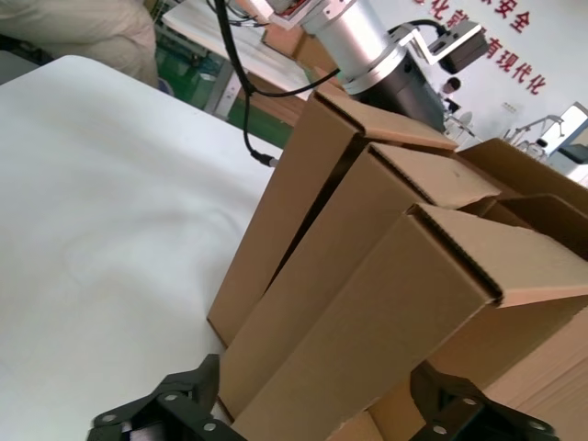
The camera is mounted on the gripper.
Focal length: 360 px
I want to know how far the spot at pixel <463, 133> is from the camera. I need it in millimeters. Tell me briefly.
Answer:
4998 mm.
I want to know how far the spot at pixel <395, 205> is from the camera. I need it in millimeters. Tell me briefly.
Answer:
177 mm.
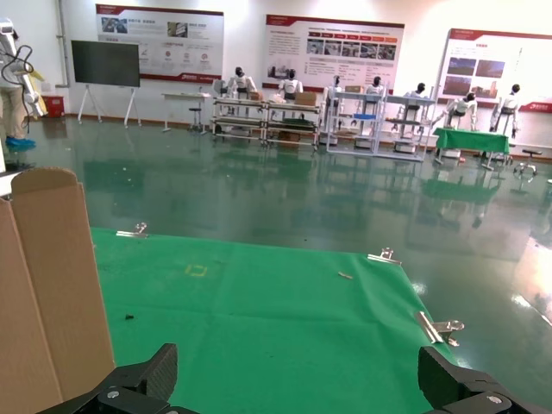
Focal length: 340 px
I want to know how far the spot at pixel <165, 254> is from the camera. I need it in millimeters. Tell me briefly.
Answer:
727 mm.
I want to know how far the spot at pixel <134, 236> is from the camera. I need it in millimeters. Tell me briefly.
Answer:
800 mm.
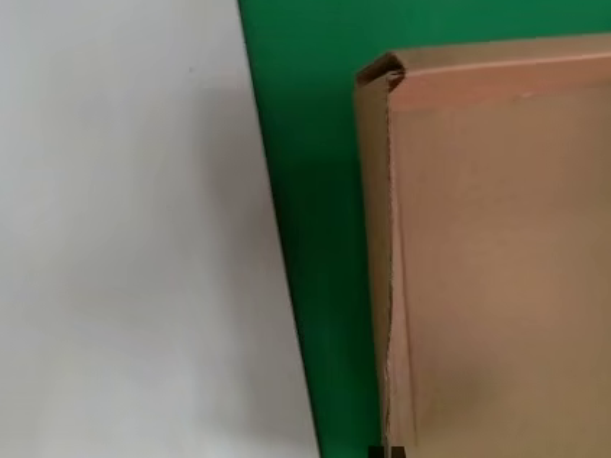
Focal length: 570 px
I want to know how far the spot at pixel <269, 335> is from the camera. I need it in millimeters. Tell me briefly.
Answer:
214 mm.
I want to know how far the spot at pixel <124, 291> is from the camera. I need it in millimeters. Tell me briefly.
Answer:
209 mm.
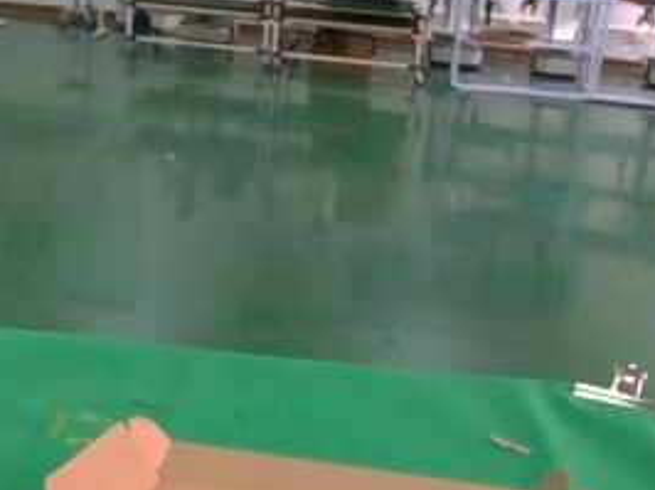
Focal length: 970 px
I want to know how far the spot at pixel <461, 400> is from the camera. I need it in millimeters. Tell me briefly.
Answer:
775 mm.
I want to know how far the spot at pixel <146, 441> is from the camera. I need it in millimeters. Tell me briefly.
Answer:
620 mm.
